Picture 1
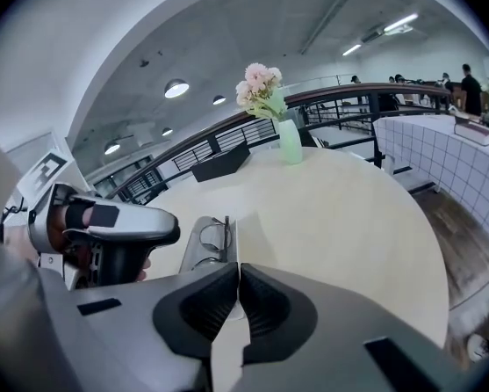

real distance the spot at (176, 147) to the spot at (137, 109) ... 429 centimeters
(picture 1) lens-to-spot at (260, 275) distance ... 8 centimeters
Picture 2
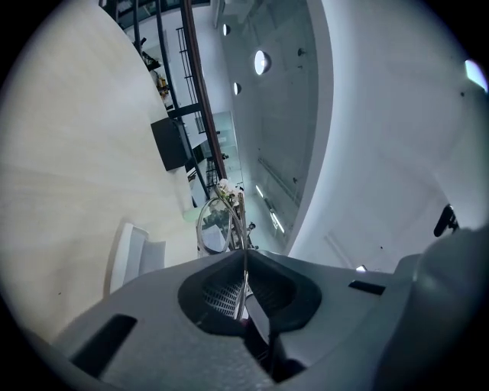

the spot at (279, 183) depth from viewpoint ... 482 centimeters
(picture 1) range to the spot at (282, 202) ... 25 centimeters
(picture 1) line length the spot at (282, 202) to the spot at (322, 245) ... 12 centimeters
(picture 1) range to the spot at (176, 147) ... 97 centimeters
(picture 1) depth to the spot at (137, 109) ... 308 centimeters
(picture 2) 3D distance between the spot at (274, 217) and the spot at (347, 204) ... 353 centimeters
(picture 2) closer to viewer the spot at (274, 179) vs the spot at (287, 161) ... the spot at (287, 161)
